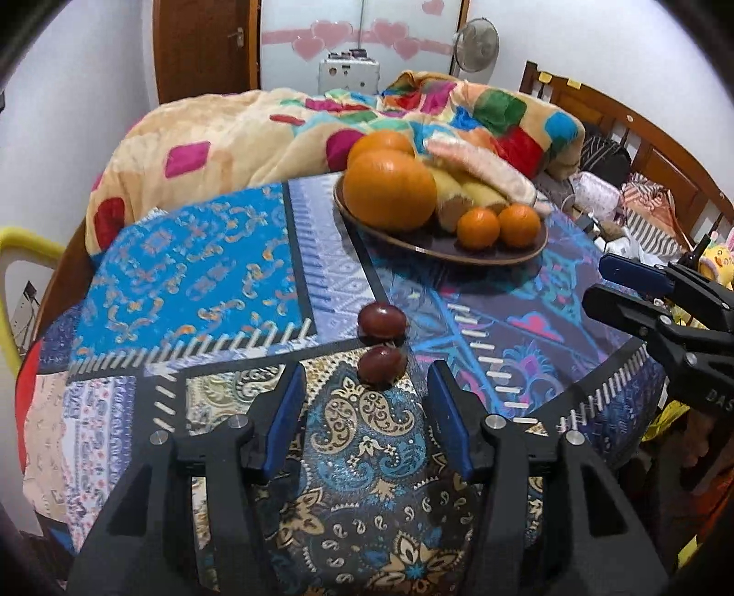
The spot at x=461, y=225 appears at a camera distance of 18.7 cm.
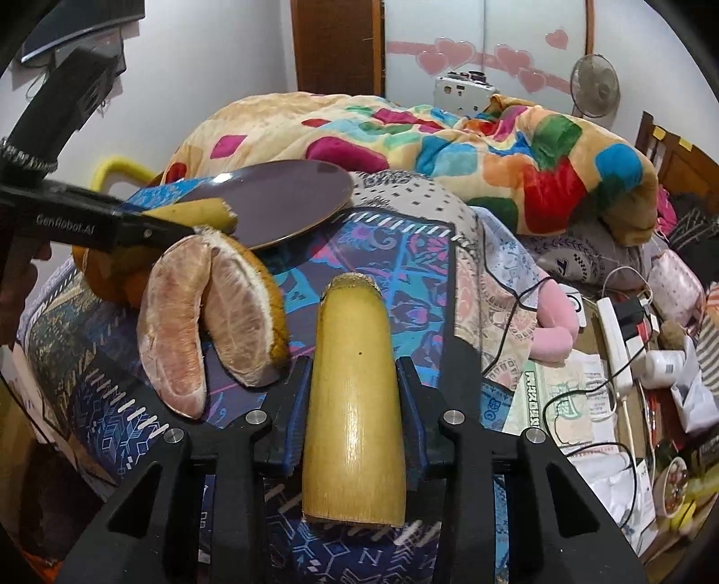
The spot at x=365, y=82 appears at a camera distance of 197.8 cm.
